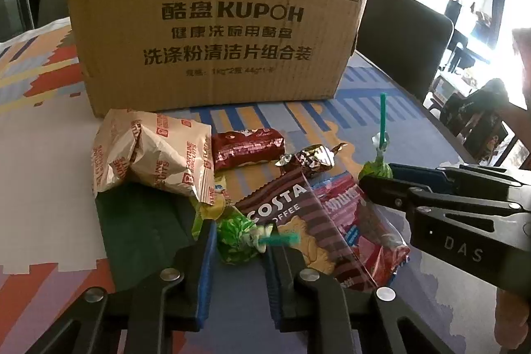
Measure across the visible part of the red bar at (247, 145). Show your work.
Physical size: about 2.4 cm
Edge pixels: (245, 130), (251, 164)
Size in pixels = sqrt((251 - 245)^2 + (164 - 130)^2) = 35 px
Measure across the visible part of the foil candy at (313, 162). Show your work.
Physical size: about 1.9 cm
Edge pixels: (307, 146), (317, 173)
Size in pixels = sqrt((317 - 307)^2 + (173 - 146)^2) = 29 px
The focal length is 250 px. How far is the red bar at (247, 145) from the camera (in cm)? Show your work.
Depth = focal length * physical size / size in pixels = 250 * 2.4 / 35 = 17.1 cm
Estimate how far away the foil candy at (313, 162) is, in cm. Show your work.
Depth = focal length * physical size / size in pixels = 250 * 1.9 / 29 = 16.4 cm
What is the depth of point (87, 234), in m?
0.132
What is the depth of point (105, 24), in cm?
13.5
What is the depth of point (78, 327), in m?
0.049
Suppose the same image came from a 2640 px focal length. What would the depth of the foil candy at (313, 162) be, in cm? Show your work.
Depth = focal length * physical size / size in pixels = 2640 * 1.9 / 29 = 173.0 cm
